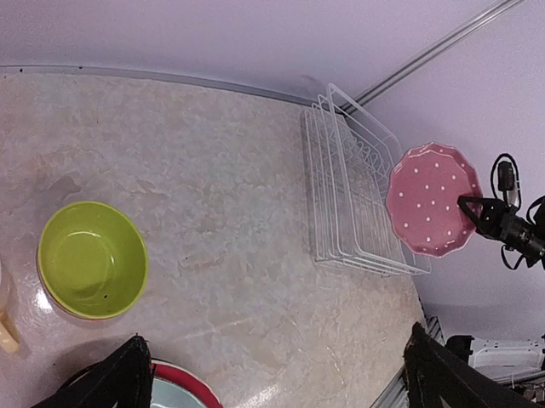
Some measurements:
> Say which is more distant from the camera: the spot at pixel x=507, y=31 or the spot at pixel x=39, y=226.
spot at pixel x=507, y=31
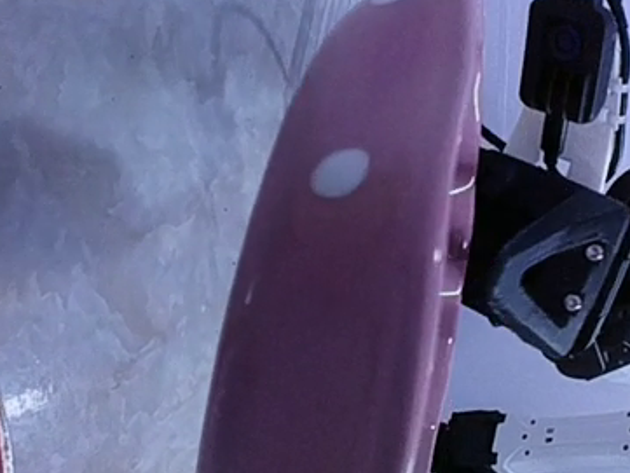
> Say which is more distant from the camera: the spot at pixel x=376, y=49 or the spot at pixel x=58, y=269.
spot at pixel x=58, y=269
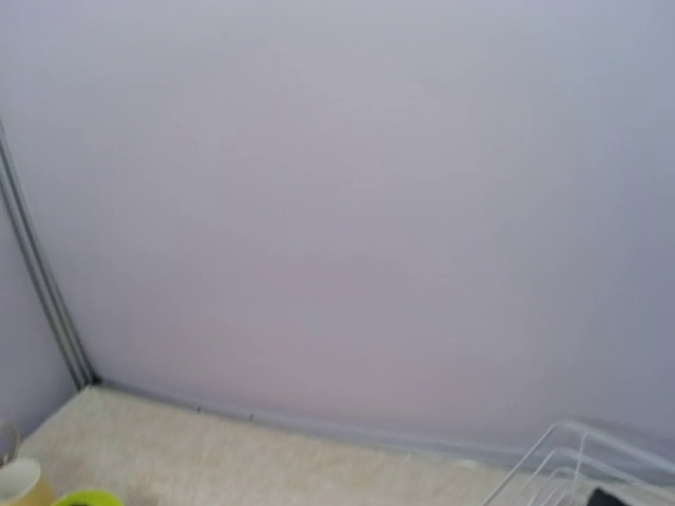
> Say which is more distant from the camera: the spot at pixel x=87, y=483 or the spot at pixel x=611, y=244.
spot at pixel x=87, y=483
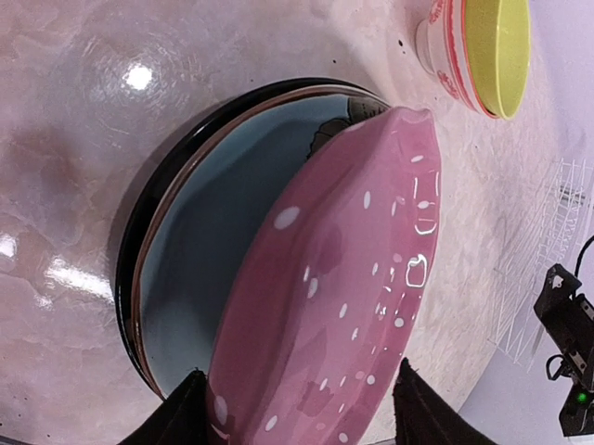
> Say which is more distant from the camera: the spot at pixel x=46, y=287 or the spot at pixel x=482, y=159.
spot at pixel x=482, y=159
